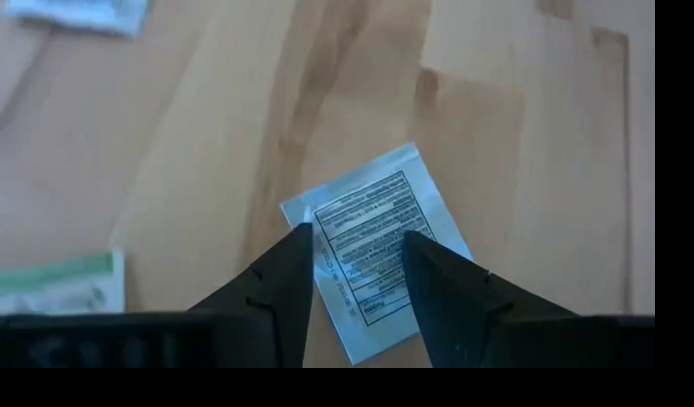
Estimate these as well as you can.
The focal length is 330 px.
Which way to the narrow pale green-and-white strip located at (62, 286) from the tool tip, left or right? Left.
